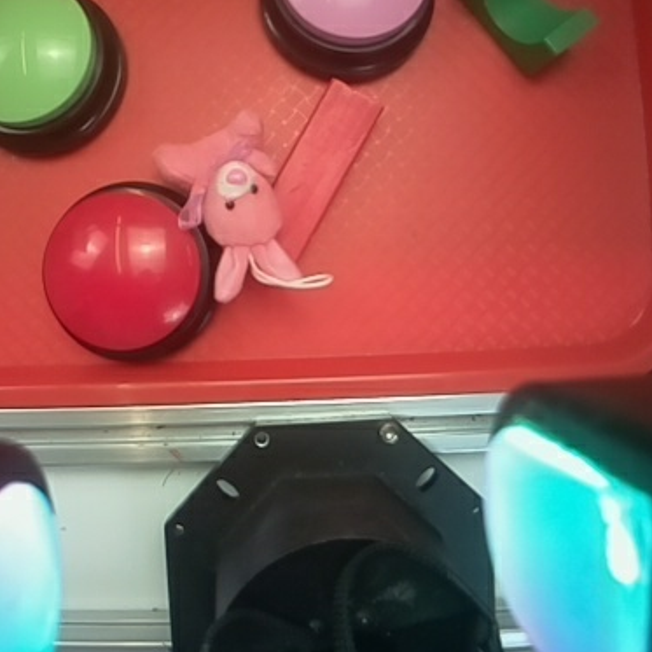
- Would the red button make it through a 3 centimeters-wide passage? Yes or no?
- No
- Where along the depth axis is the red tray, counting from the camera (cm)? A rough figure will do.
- 29 centimeters
